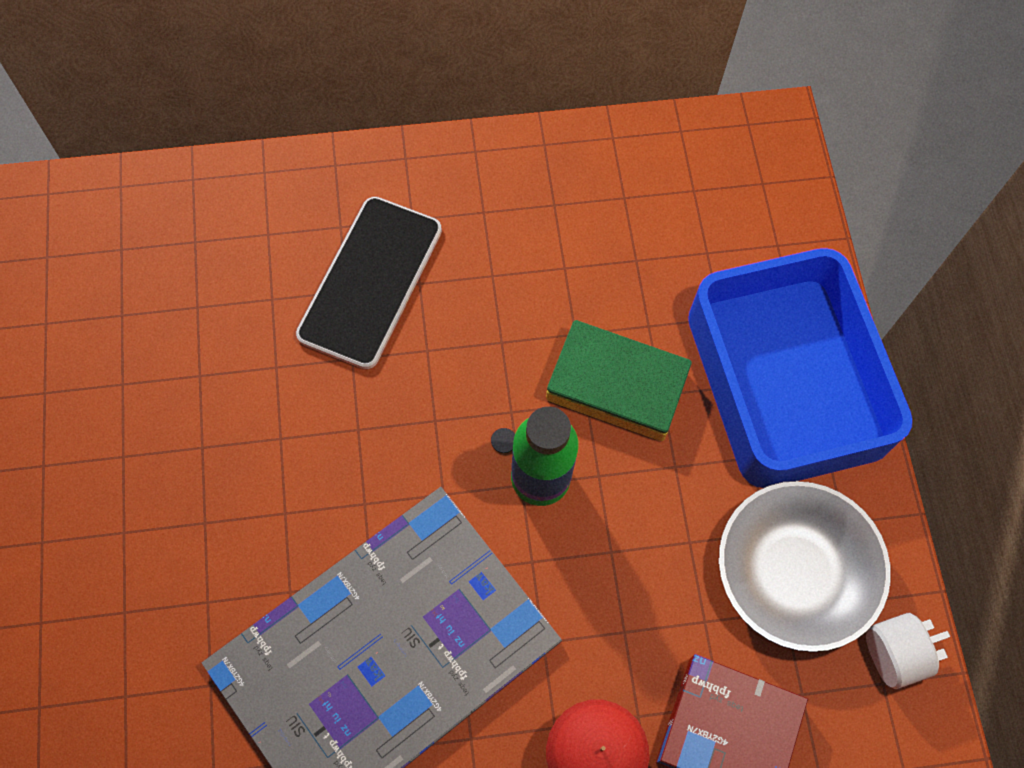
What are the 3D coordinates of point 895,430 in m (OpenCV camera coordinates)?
(0.288, 0.035, 0.872)

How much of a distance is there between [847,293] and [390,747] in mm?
484

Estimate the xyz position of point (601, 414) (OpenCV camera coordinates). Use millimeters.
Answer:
(69, 23, 891)

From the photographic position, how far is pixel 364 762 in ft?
2.615

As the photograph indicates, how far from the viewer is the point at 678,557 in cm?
86.5

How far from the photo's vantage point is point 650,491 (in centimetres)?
88.4

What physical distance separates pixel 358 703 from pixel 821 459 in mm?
375

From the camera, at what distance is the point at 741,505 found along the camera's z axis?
852 millimetres

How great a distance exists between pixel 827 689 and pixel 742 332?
0.923 ft

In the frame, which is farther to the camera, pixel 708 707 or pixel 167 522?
pixel 167 522

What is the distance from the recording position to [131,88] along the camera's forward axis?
47.89 inches

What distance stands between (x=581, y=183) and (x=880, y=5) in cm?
147.5

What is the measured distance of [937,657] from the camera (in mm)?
807

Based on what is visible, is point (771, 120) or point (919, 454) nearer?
point (771, 120)

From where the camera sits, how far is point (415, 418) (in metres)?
0.901

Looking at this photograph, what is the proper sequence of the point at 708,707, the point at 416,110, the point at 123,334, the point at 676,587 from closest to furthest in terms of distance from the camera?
the point at 708,707 → the point at 676,587 → the point at 123,334 → the point at 416,110

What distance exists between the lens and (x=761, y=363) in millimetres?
921

